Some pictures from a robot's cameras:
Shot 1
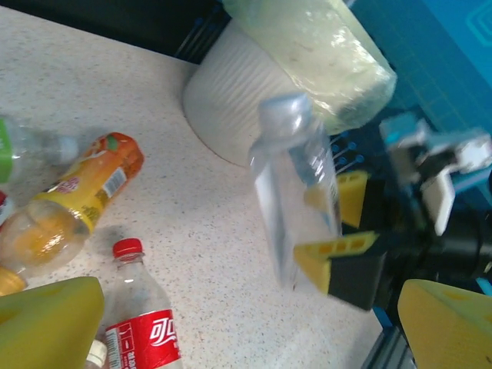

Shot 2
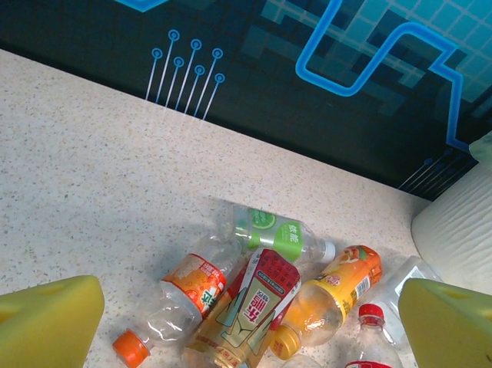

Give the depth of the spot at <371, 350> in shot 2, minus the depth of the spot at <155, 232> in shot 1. -5.4cm
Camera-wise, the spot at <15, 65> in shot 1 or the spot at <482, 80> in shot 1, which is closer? the spot at <15, 65> in shot 1
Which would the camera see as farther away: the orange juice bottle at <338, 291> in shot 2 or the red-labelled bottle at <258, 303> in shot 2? the orange juice bottle
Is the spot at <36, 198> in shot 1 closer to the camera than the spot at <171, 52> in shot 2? yes
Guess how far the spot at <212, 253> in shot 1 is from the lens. 43.7cm
